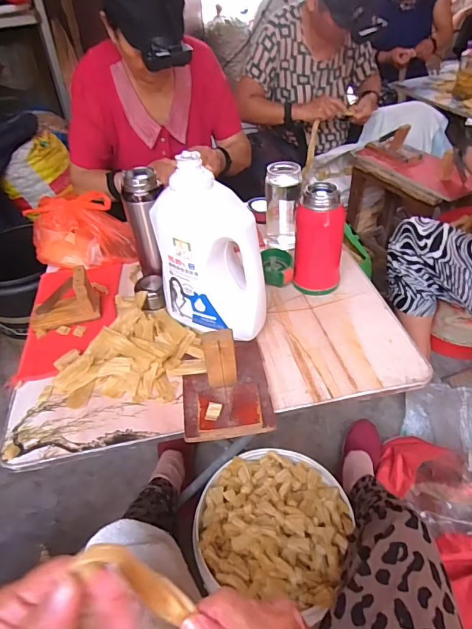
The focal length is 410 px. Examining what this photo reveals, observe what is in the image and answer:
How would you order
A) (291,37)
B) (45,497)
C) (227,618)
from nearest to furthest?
1. (227,618)
2. (45,497)
3. (291,37)

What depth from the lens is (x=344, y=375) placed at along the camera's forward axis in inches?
23.61

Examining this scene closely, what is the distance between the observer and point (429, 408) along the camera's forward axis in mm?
1077

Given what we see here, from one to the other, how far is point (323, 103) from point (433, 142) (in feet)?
1.666

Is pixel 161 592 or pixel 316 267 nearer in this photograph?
pixel 161 592

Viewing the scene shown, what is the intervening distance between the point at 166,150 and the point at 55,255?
0.497 meters

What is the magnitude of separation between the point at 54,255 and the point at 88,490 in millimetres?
595

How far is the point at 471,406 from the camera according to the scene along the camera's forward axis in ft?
3.078

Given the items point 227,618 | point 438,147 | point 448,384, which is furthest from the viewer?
point 438,147

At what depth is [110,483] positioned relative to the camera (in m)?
1.054

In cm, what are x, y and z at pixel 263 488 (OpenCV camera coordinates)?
(4.8, 30.3, 72.2)

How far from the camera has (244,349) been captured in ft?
2.055

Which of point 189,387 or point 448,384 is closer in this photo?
point 189,387

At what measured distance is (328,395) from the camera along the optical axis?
0.576 metres

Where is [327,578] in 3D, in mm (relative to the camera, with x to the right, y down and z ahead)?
(139, 399, 626)

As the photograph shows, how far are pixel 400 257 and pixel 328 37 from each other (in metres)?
0.884

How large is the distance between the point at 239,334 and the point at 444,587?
1.282 ft

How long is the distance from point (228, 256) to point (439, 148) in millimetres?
1373

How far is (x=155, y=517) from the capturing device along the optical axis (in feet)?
2.290

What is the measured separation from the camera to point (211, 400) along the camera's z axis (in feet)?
1.798

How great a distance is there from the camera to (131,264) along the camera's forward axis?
2.749ft

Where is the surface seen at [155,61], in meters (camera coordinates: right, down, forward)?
(-0.170, -0.538, 0.881)
